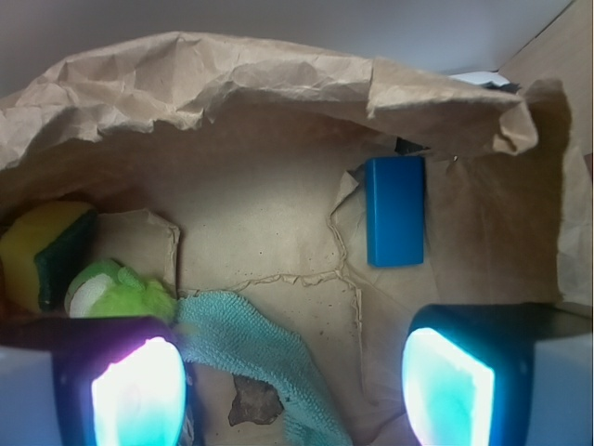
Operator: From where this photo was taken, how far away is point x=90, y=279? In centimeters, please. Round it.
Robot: Somewhere near 15cm.
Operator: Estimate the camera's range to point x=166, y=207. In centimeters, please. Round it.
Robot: About 19cm from the camera.
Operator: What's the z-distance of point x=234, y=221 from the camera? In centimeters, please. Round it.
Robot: I'd say 19cm.
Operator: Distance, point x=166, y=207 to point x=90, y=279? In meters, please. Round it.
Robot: 0.06m or so.
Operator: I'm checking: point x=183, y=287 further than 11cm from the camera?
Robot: Yes
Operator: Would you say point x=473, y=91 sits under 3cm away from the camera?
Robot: No
